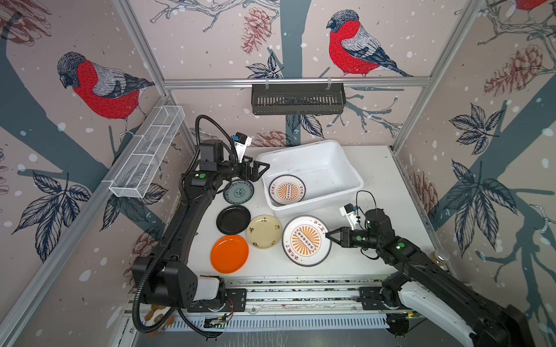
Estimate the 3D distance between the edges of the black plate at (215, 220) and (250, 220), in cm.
15.4
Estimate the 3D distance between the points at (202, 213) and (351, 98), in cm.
86.6
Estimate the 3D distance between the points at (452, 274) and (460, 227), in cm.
20.5
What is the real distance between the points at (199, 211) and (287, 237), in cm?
33.9
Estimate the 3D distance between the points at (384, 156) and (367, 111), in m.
0.287
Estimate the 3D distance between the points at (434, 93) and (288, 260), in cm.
96.8
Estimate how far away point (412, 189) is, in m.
1.110
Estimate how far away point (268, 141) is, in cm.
124.5
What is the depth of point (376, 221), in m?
0.620
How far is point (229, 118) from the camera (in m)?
1.126
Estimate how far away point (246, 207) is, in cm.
99.7
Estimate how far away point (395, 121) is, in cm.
113.4
